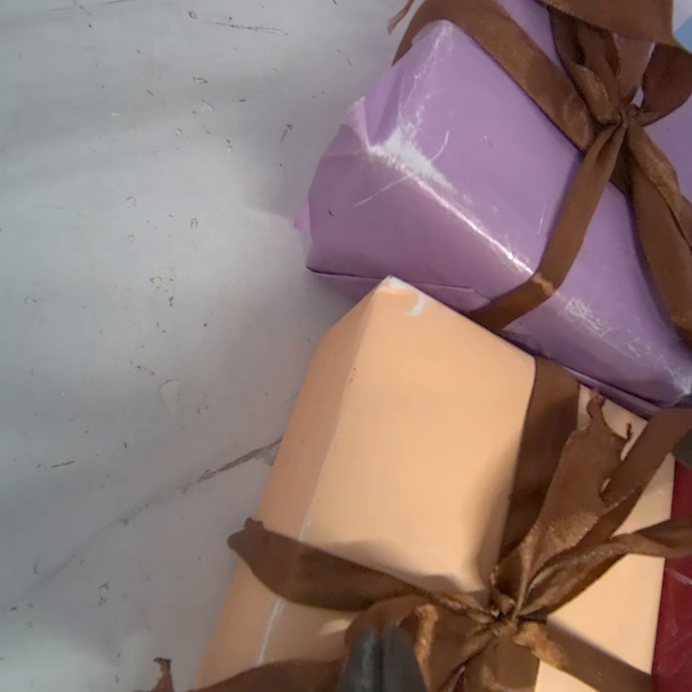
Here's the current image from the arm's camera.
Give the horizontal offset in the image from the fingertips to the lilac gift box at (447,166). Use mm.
right by 16 mm
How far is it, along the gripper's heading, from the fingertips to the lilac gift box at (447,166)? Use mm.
approx. 76 mm
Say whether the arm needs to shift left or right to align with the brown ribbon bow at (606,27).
right
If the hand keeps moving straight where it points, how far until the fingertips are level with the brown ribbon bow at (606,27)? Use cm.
approx. 11.8 cm
